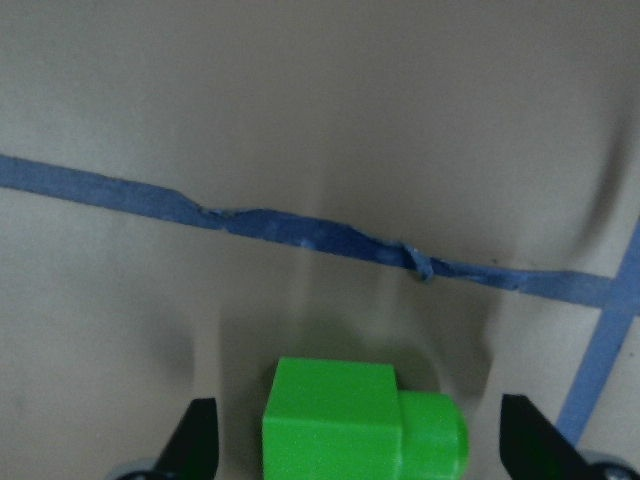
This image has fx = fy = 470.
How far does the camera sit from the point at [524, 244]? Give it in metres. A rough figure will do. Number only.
0.14
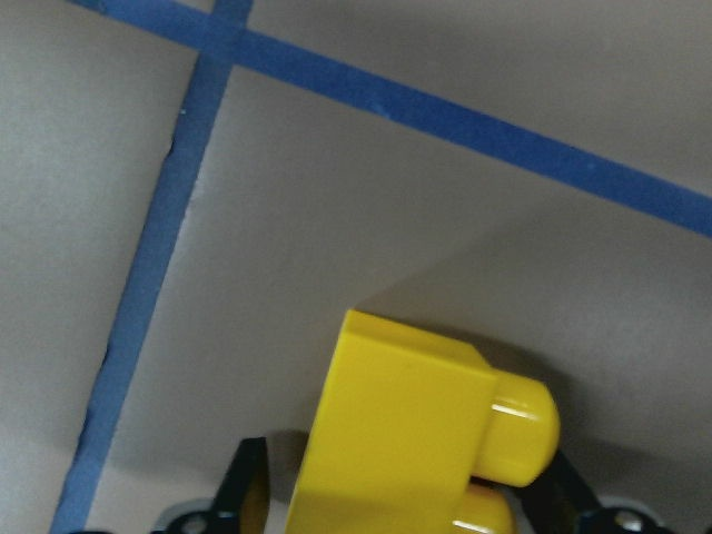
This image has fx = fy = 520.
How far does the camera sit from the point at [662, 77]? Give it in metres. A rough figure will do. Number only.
0.14
